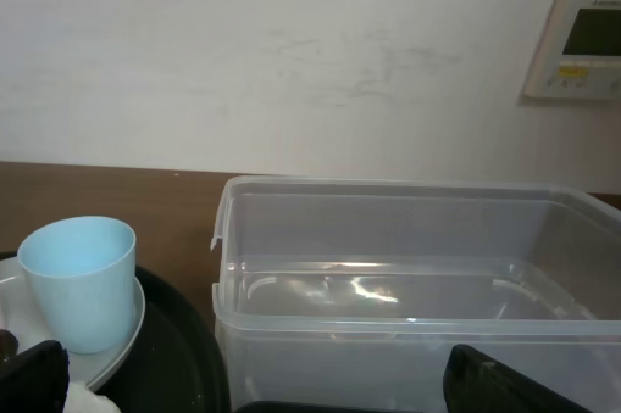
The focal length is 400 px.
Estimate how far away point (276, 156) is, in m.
0.611
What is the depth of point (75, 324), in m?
0.267
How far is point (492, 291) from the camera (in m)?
0.383
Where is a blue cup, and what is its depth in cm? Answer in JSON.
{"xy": [77, 254], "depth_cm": 29.9}
